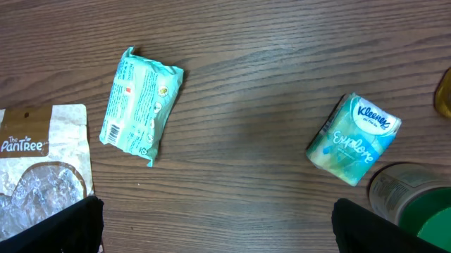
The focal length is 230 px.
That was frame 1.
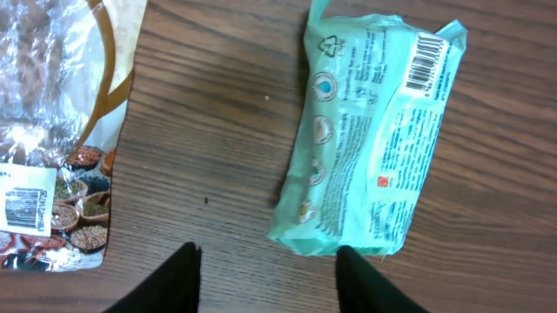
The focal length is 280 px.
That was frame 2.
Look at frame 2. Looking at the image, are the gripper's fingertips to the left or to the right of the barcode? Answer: Right.
